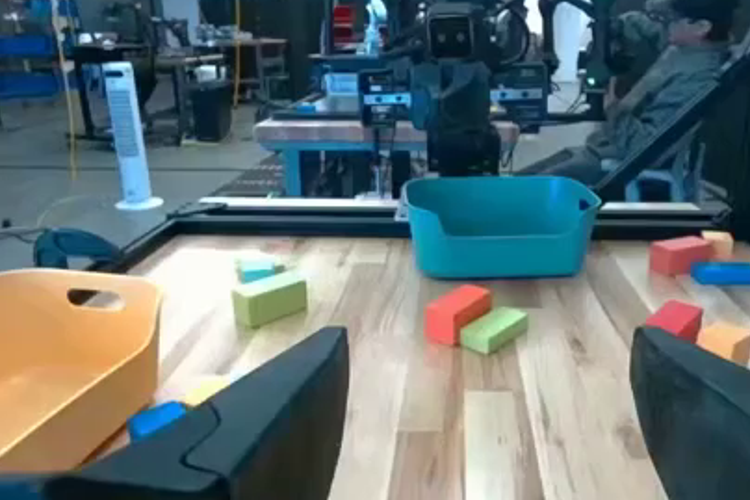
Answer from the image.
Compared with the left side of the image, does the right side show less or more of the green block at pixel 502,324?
More
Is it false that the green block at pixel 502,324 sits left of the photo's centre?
Yes
